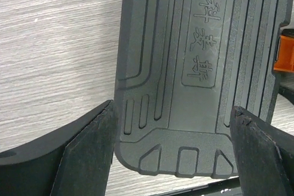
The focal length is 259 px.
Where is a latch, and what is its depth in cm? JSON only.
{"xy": [286, 54], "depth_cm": 23.1}
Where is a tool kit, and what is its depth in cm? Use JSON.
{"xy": [200, 42], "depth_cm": 21.2}
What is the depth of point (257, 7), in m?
0.211
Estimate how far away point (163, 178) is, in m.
0.297
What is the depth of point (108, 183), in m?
0.293
